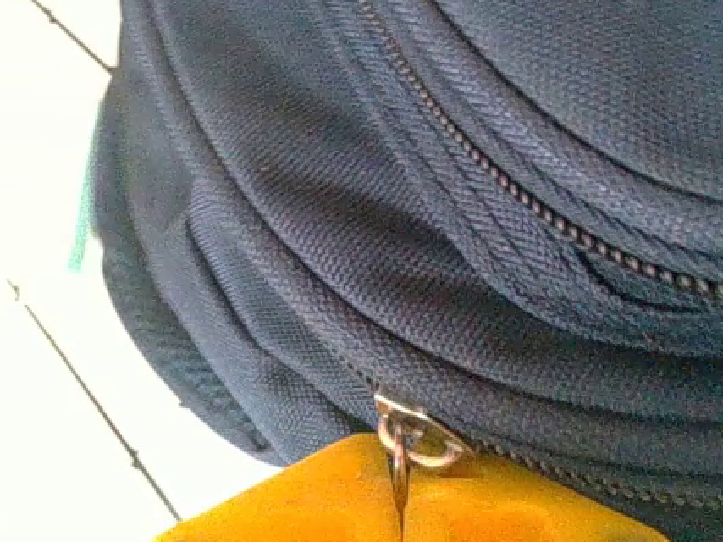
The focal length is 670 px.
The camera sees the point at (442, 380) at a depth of 8.5 cm.
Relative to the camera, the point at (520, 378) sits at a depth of 8.3 cm.
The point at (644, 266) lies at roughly 7.6 cm from the camera.
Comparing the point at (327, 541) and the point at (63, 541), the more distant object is the point at (63, 541).
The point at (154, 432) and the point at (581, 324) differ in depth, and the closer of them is the point at (581, 324).
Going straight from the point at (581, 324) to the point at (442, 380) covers 1.9 cm.
